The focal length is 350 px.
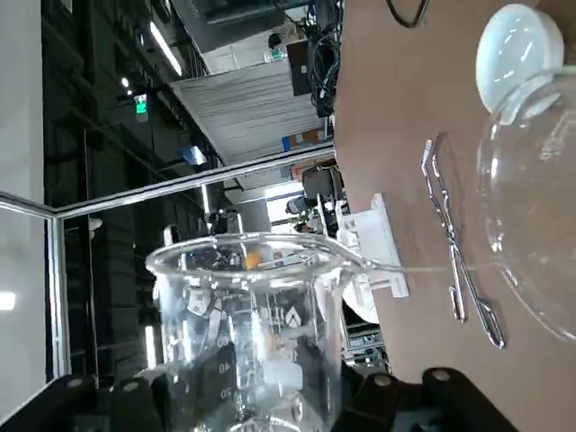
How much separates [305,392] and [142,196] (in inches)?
54.49

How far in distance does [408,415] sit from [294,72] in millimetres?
1230

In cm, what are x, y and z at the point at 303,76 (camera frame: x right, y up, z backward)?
(5.0, 48.5, -119.2)

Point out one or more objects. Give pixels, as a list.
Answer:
- small beaker (247, 333)

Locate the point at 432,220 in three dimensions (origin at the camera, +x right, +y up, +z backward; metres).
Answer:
(0.194, -0.005, -0.470)

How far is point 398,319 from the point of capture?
842 millimetres

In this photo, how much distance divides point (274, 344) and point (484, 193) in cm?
10.7

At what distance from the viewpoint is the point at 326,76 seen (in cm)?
95.9

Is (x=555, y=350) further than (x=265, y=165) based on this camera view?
No

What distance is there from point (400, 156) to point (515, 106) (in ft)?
1.426

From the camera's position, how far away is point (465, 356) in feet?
1.500

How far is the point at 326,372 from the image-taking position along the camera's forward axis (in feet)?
0.354

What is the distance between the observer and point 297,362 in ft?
0.344

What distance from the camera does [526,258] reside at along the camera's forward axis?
16.0cm

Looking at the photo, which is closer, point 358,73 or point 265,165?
point 358,73

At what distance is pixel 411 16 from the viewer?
0.393 m

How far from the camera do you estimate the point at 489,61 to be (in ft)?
0.764

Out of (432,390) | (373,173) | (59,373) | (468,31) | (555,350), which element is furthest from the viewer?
(59,373)
